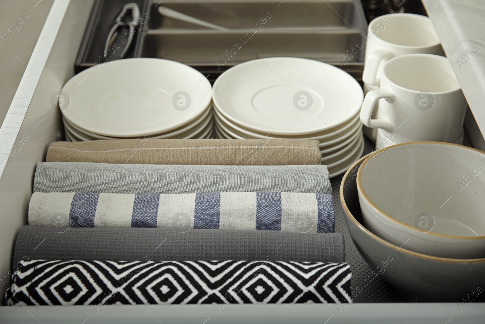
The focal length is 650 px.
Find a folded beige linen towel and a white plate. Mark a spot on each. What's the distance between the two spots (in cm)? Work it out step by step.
Folded beige linen towel: at (189, 152), depth ≈ 70.0 cm
White plate: at (279, 92), depth ≈ 84.0 cm
Offset in the image plane ≈ 13.2 cm
Depth offset = 84.0 - 70.0 = 14.0 cm
Total distance = √(offset in the image plane² + depth offset²) = √(13.2² + 14.0²) = 19.2 cm
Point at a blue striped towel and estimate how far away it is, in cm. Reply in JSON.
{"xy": [186, 211], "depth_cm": 62.9}
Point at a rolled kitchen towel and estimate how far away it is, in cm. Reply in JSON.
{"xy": [178, 283], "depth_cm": 56.2}
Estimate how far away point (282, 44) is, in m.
0.986
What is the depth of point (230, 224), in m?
0.625
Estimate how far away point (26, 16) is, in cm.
101.1
